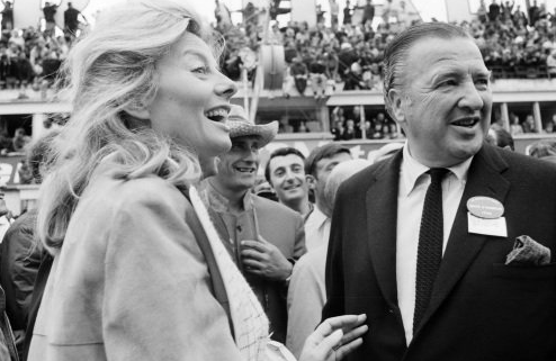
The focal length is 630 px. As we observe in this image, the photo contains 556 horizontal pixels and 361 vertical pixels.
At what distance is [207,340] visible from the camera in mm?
1285

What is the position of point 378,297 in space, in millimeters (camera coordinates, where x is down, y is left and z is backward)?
(438, -377, -2354)

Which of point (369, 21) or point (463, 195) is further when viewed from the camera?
point (369, 21)

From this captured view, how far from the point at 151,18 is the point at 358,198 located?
1.31 metres

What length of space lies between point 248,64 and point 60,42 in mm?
10155

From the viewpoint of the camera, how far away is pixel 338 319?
87.1 inches

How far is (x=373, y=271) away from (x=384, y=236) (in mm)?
141

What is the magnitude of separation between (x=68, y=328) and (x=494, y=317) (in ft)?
4.58

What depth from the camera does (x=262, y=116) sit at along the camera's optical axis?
28.0 meters

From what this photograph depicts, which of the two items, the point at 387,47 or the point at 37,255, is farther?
the point at 37,255

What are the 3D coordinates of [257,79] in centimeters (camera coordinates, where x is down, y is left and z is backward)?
(-293, 60, -1815)

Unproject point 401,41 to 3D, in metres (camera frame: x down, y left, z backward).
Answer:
(-0.58, -0.51, -2.60)

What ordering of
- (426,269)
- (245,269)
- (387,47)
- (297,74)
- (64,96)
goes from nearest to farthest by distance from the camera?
(64,96), (426,269), (387,47), (245,269), (297,74)

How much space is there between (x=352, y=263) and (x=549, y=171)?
812mm

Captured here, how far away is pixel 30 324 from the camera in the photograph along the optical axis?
222 centimetres

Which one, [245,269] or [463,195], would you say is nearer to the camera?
[463,195]

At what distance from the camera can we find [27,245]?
3645 millimetres

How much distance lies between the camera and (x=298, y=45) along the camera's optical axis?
1023 inches

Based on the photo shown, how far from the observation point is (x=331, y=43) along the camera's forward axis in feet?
84.4

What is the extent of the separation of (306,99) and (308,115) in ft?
4.21

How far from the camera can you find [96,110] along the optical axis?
1592mm

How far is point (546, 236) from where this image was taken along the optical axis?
2.15 metres

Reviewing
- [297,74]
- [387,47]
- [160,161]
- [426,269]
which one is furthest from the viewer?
[297,74]
